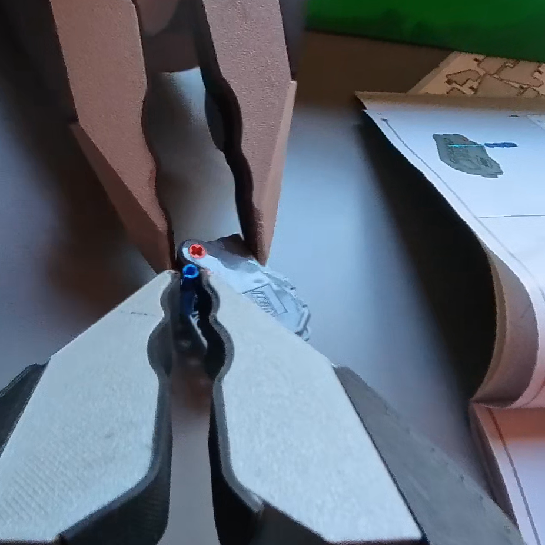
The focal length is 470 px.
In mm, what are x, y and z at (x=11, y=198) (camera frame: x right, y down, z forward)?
(-113, -31, 190)

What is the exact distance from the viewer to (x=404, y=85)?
0.972 ft

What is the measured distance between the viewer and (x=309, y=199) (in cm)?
23.2

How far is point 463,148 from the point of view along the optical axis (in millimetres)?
248

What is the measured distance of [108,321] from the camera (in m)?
0.105

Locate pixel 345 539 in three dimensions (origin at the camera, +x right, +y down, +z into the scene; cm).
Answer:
(0.9, 3.7, 6.4)

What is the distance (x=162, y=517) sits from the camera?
0.073 meters

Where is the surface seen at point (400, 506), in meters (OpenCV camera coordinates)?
(0.018, 0.035, 0.070)

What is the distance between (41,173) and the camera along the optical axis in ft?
0.658

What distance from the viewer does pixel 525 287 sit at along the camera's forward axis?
17.3 centimetres

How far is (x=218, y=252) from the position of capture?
173mm

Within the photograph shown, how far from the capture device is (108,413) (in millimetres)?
78
